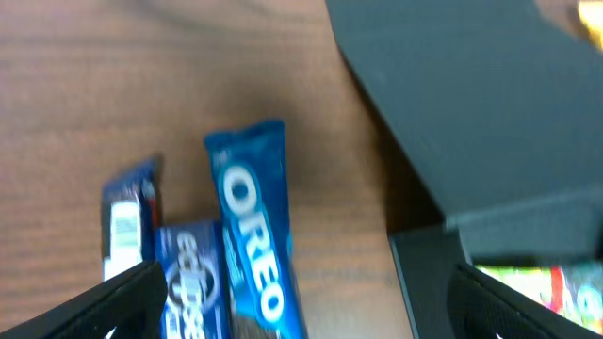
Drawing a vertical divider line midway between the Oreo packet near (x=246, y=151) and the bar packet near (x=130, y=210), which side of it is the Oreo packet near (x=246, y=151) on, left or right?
right

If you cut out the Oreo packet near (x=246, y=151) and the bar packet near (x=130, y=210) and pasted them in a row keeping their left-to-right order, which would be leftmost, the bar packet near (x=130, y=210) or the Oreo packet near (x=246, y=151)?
the bar packet

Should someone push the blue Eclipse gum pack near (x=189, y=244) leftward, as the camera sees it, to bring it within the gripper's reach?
no

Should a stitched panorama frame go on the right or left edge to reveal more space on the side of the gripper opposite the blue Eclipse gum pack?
right

